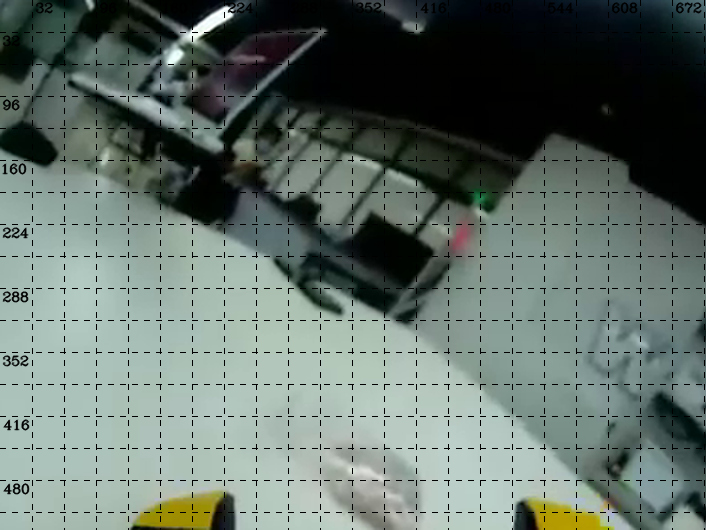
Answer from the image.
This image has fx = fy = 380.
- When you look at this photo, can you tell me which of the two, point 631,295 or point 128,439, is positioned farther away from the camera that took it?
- Point 631,295
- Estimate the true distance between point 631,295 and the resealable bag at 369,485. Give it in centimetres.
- ~271.6 centimeters
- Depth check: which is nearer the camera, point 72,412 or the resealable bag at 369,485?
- Point 72,412
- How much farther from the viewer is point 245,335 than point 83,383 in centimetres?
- ~20.0 centimeters
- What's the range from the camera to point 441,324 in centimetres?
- ~277.0 centimeters
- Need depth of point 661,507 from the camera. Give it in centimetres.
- ~122.4 centimeters
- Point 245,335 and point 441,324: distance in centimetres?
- ~255.8 centimeters
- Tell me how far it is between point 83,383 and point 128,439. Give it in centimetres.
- ~4.2 centimeters
